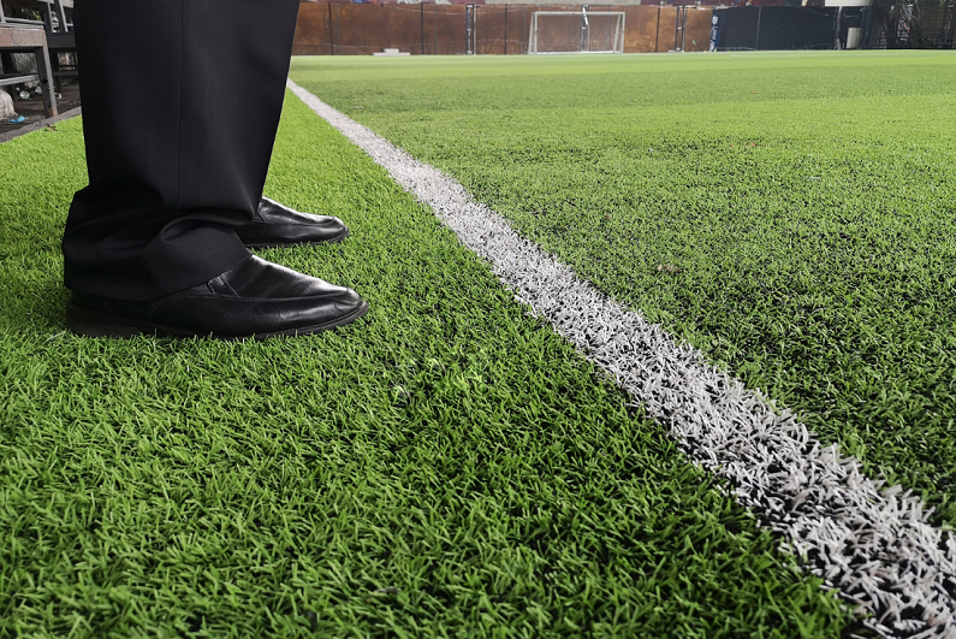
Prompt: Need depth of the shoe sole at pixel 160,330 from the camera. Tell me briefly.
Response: 31.7 in.

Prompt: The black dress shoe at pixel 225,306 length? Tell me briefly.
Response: Somewhere around 11.4 in.

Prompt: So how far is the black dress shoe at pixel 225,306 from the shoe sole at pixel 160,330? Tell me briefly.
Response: Just about 2.8 in.

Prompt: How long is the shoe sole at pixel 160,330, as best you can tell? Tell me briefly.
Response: 11.6 in end to end.

